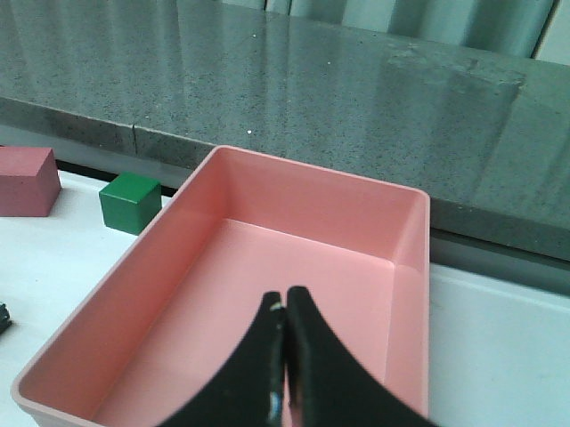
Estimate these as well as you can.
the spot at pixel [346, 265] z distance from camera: 50.3 centimetres.
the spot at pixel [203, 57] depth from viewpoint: 72.3 centimetres.
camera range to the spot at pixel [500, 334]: 45.4 centimetres.
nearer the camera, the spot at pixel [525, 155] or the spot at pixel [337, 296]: The spot at pixel [337, 296].
